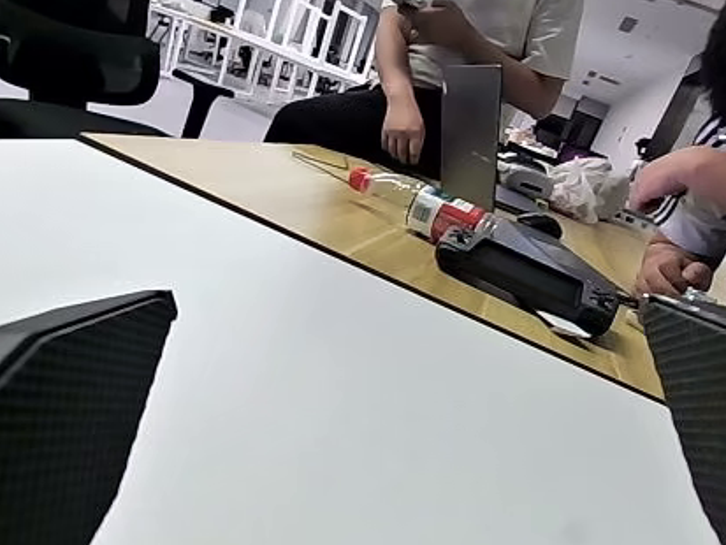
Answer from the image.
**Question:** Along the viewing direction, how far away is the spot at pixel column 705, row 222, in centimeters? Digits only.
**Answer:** 78.2

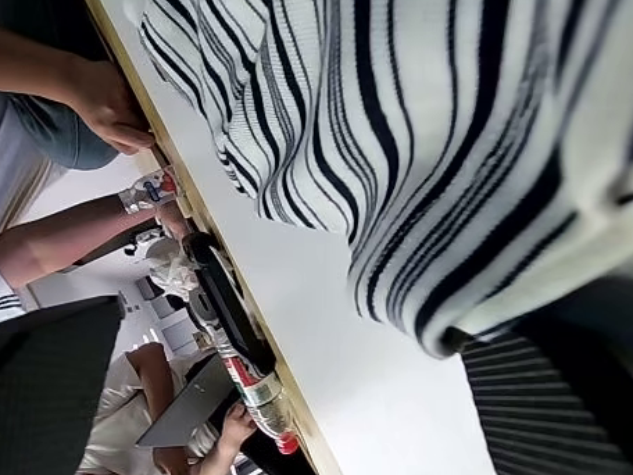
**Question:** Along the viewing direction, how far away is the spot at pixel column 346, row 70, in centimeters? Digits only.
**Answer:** 8.9

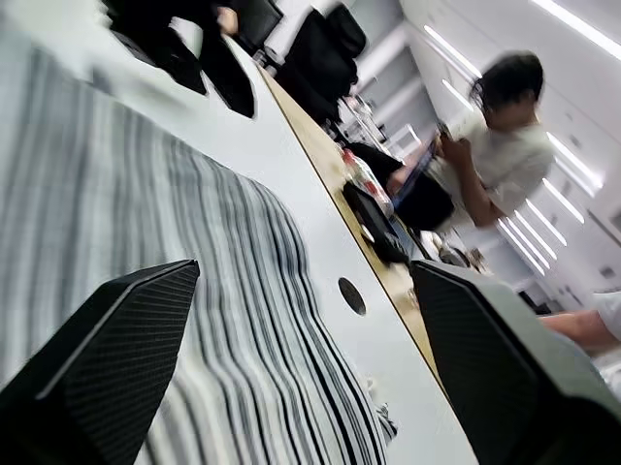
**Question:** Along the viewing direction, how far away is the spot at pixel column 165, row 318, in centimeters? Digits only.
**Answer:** 8.3

